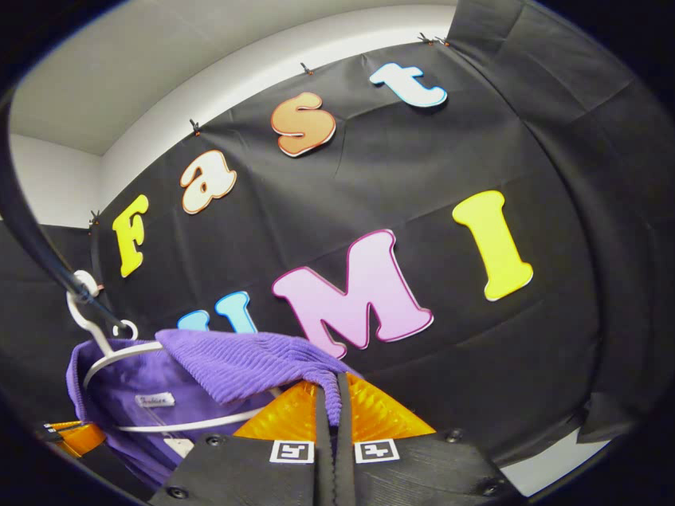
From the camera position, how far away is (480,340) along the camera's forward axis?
1.674 ft

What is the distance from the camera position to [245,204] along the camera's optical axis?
68.6 centimetres

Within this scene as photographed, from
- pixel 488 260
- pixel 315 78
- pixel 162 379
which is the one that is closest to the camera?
pixel 162 379

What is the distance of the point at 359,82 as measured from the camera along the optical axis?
0.678m

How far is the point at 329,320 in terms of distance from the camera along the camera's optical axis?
0.584 meters

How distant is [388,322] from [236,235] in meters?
0.482

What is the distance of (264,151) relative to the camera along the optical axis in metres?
0.703

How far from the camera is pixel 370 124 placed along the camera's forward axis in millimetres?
644

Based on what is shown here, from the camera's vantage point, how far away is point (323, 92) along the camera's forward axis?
27.38 inches

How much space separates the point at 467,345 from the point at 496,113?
77.5 cm

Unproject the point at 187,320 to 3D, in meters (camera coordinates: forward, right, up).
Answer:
(0.682, -0.474, -0.244)

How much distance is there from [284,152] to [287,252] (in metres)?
0.338

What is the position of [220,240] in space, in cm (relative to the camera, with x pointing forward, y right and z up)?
(68.7, -34.1, 4.3)

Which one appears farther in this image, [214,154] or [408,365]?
[214,154]

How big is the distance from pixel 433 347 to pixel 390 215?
0.368m

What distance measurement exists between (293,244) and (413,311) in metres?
0.342

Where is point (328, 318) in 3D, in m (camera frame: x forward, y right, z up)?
(0.585, -0.020, -0.175)

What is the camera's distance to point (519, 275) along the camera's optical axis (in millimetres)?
504

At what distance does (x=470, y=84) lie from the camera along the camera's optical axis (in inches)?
23.62

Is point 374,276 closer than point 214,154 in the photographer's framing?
Yes

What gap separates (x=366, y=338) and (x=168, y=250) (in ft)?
2.303

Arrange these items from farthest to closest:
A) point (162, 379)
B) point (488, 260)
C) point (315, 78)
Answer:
point (315, 78) → point (488, 260) → point (162, 379)

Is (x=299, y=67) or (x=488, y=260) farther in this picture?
(x=299, y=67)
